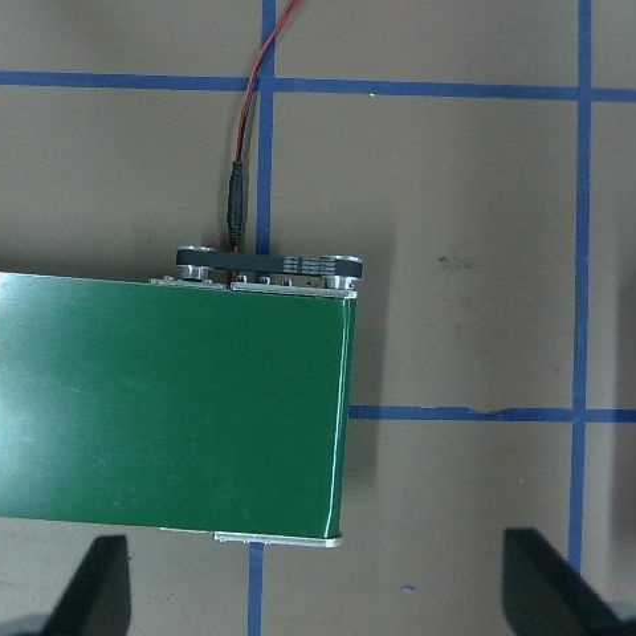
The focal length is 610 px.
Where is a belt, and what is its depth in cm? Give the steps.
Pixel: (90, 403)
Endpoints: (84, 519), (97, 280)
Span in pixels = sqrt((97 - 84)^2 + (519 - 280)^2) = 239 px
True span: about 15.0 cm
Depth = focal length * true span / span in pixels = 610 * 15.0 / 239 = 38.3 cm
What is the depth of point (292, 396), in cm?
38.5
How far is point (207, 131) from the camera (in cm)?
44.7
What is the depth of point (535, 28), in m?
0.454
